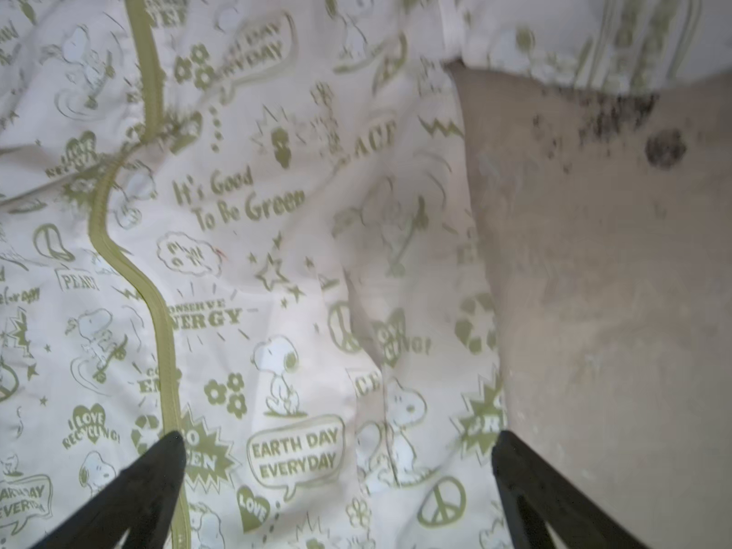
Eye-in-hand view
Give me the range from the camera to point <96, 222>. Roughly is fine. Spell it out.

Twenty-three centimetres

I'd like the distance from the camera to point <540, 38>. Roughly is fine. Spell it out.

Eighteen centimetres

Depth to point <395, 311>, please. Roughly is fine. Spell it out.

Nineteen centimetres

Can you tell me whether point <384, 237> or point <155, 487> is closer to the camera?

Point <155, 487>

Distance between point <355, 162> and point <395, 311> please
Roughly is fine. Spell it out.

Nine centimetres

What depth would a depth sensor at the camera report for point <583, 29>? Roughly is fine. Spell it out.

Seventeen centimetres

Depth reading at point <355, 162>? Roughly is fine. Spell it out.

Nineteen centimetres

